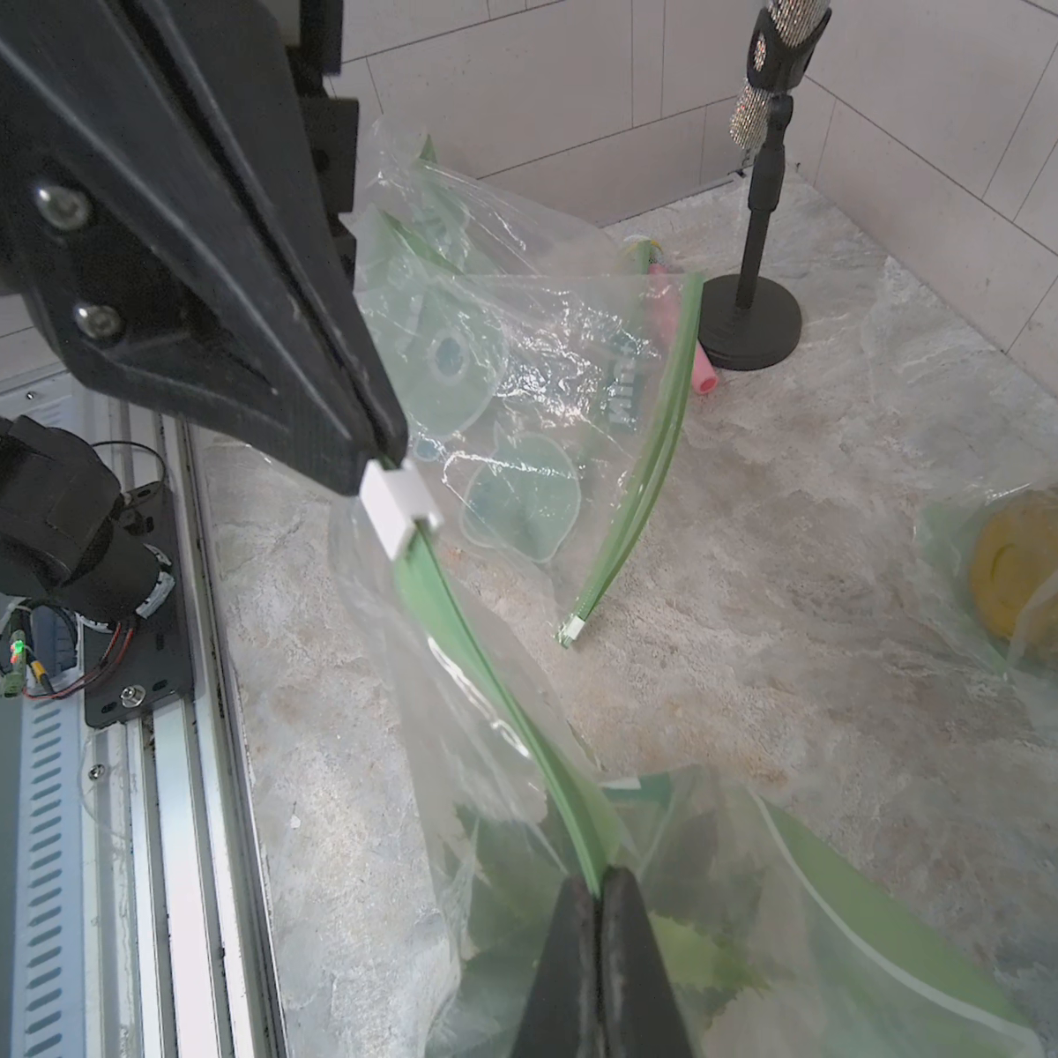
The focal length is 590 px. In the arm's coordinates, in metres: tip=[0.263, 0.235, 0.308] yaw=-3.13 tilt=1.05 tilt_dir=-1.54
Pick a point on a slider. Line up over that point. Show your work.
Slider: pixel (400, 503)
Spot straight below the gripper: (612, 960)
Gap right in the picture ≈ -0.034 m
Gap up in the picture ≈ 0.056 m
Picture right, in the arm's axes = (cos(yaw), sin(yaw)) = (cos(-3.13), sin(-3.13)) = (-1.000, -0.012)
Picture up, in the arm's axes = (-sin(yaw), cos(yaw)) = (0.012, -1.000)
Move = gap right × picture right + gap up × picture up = -0.034 × (-1.000, -0.012) + 0.056 × (0.012, -1.000) = (0.035, -0.056) m
Target = tip + move = (0.263, 0.235) + (0.035, -0.056) = (0.298, 0.179) m
Length of the move = √(0.035² + (-0.056)²) = 0.066 m
Lined up already (within 0.02 m)? 0.066 ≥ 0.02, so no
